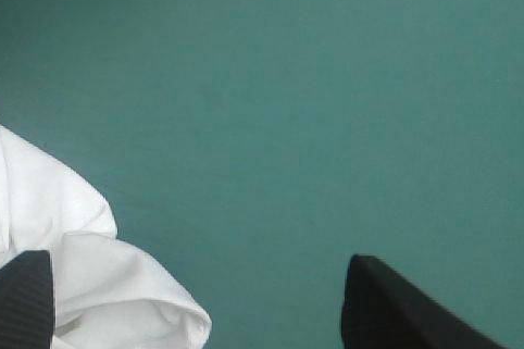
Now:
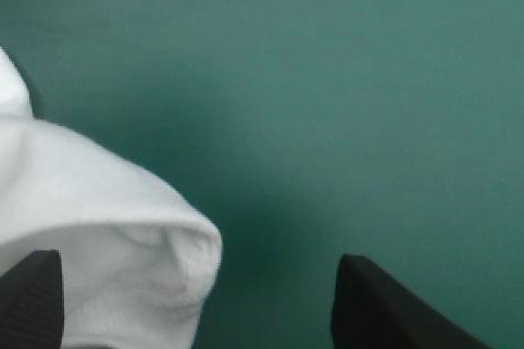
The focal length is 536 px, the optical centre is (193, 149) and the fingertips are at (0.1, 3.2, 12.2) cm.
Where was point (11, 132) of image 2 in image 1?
[129, 251]
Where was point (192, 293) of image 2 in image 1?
out of view
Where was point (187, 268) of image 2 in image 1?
[190, 338]
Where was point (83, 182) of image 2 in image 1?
[161, 281]
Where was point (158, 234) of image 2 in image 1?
[181, 311]
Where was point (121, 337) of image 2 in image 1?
out of view
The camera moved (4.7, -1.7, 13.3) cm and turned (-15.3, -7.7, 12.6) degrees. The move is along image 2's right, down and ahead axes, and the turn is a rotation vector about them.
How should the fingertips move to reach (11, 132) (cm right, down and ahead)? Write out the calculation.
Match in image 1: (129, 251)
Lens distortion: small
Without the rotation = (129, 251) rotated by (15.3, 7.7, -12.6) degrees = (209, 111)
Disparity in x = 209 - 11 = 198 px
Pixels from centre = 209 - 193 = 16 px
Depth = (focal length × move right - pixels from centre × move ahead) / disparity = (536 × 4.7 - 16 × 13.3) / 198 = (2519.2 - 212.8) / 198 = 2306.4 / 198 = 11.6 cm
Right of the camera = (x - centre x) × depth / focal length = (11 - 193) × 11.6 / 536 = -3.9 cm
Down from the camera = (y - centre y) × depth / focal length = (132 - 149) × 11.6 / 536 = -0.4 cm
From the fingertips = (right, down, depth) - fingertips = (-3.9, -0.4, 11.6) - (0.1, 3.2, 12.2) = (-4.0, -3.6, -0.6) cm
If I closed now, would that point be between the fingertips? no
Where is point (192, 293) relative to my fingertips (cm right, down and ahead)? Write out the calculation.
Match in image 1: out of view, so can't triangulate
Depth ≈ 13.2 cm
Right of the camera = (x - centre x) × depth / focal length = (192 - 193) × 13.2 / 536 = 0.0 cm
Down from the camera = (y - centre y) × depth / focal length = (293 - 149) × 13.2 / 536 = 3.5 cm
From the fingertips = (right, down, depth) - fingertips = (0.0, 3.5, 13.2) - (0.1, 3.2, 12.2) = (-0.1, 0.3, 1.0) cm
If I closed now, would that point be between the fingertips? maybe
